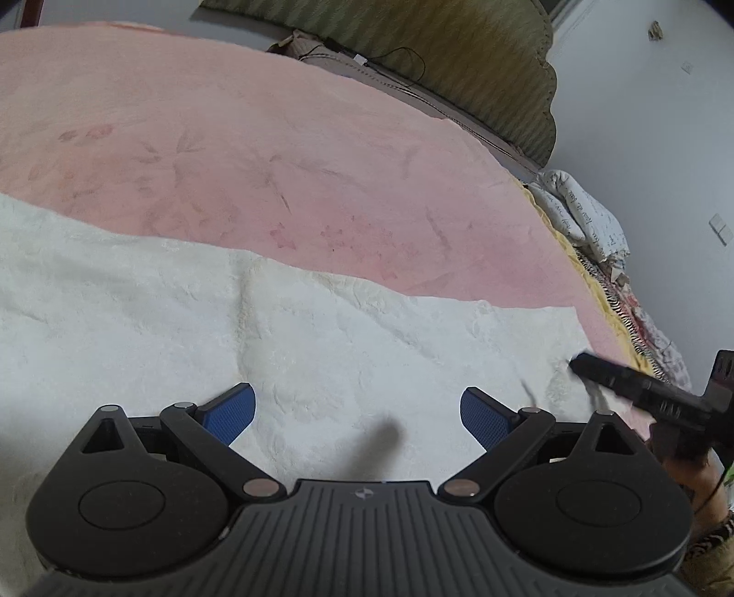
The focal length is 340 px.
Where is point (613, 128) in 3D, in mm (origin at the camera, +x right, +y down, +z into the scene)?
(1559, -1118, 1466)

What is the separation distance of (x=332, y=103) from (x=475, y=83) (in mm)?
1388

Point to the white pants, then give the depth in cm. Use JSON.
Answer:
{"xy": [285, 331], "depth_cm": 17.5}

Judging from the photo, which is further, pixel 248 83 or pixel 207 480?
pixel 248 83

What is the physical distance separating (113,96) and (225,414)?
0.312m

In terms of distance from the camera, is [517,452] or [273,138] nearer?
[517,452]

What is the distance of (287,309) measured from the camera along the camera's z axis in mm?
182

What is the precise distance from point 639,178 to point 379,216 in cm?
207.3

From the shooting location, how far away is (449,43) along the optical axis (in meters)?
1.156

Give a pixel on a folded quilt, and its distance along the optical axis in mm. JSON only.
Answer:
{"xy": [583, 211], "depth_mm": 866}

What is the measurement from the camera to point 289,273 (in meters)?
0.195

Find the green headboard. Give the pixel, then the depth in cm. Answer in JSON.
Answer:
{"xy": [441, 55], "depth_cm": 120.6}

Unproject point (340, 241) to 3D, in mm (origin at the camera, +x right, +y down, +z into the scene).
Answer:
(-18, -49, 248)

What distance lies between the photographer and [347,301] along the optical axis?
0.211 m

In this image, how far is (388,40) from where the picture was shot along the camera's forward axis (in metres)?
1.107

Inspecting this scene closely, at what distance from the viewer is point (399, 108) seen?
1.840 ft

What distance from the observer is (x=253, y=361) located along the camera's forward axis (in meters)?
0.155

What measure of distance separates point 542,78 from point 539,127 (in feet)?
1.132

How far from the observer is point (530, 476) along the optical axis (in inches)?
2.37

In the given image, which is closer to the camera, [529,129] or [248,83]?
[248,83]

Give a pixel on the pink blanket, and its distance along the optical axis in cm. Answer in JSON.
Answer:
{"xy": [257, 152], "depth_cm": 26.4}
